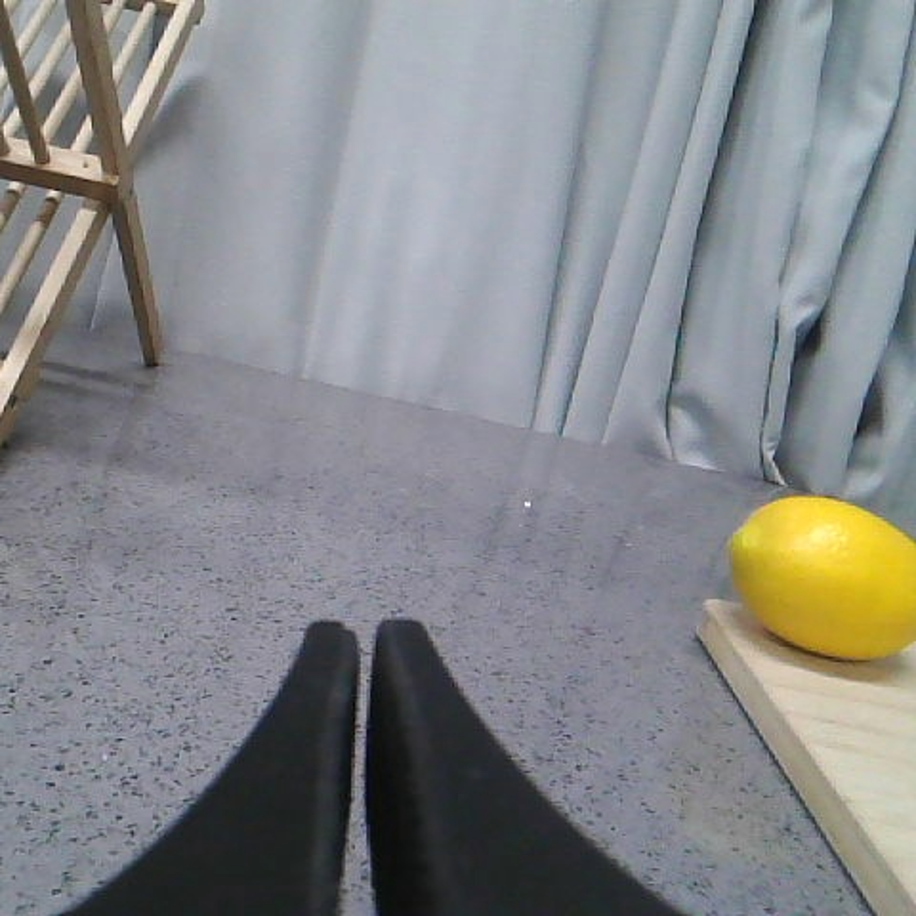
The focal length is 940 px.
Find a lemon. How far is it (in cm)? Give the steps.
Position in the image: (838, 582)
Edges: (798, 646), (865, 511)
Size in pixels = sqrt((865 - 798)^2 + (646 - 511)^2) = 151 px
Actual size: about 6.2 cm
Distance from the camera = focal length * actual size / size in pixels = 940 * 6.2 / 151 = 38.6 cm
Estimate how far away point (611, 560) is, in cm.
52.2
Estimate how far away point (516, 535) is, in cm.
52.7
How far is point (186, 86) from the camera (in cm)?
71.9
